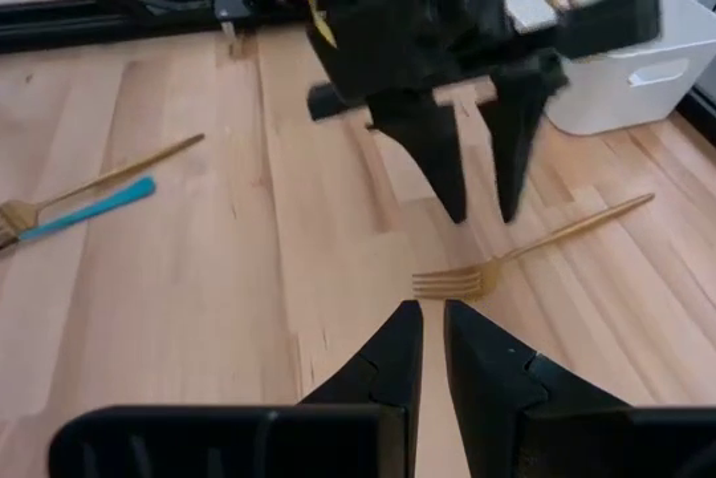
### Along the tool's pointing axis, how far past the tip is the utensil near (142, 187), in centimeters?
23.8

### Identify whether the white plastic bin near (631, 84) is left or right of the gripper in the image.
right

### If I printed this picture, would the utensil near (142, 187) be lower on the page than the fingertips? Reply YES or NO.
NO

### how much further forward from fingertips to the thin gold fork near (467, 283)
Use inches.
6.4

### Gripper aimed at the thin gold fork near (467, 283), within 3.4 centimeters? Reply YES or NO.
NO

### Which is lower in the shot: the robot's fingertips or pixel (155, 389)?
pixel (155, 389)

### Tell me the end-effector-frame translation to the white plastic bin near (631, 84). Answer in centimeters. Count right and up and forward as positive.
[18.2, 5.3, 28.0]

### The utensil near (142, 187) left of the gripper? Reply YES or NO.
YES

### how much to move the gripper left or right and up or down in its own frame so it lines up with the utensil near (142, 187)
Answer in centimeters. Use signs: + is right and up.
[-21.4, -2.4]

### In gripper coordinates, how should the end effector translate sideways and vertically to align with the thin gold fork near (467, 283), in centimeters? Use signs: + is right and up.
[3.5, -7.0]

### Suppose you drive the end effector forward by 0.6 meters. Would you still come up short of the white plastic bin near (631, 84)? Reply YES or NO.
NO

